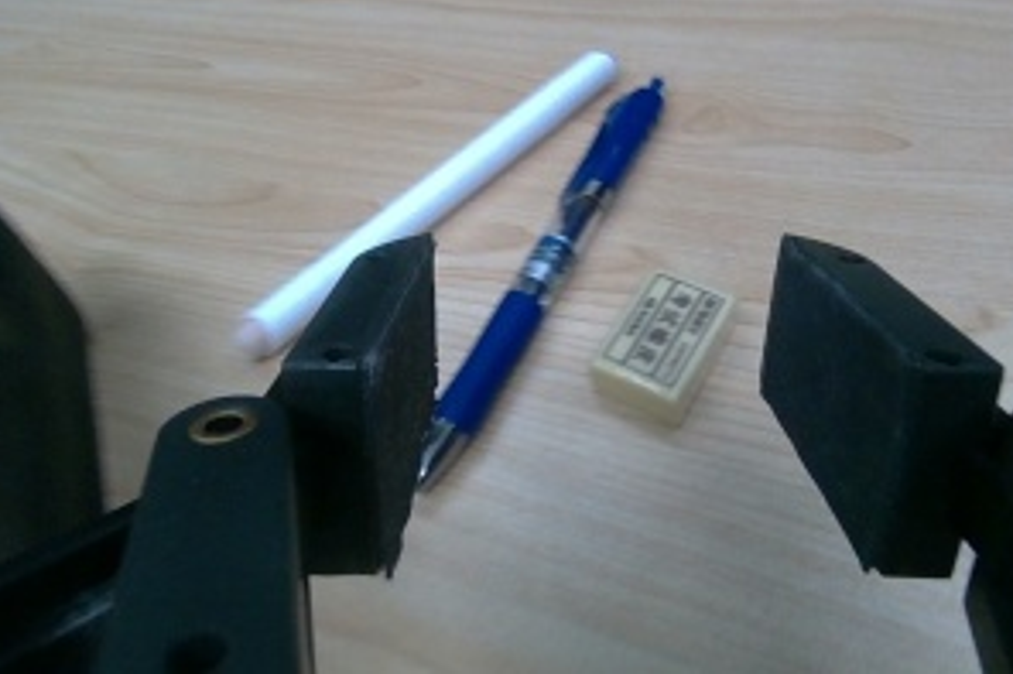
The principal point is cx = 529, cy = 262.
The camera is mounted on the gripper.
Locate the cream eraser in 3D relative to the camera. Output x, y, z in mm, where the axes are x forward, y right, z up. Answer: 168, 29, -20
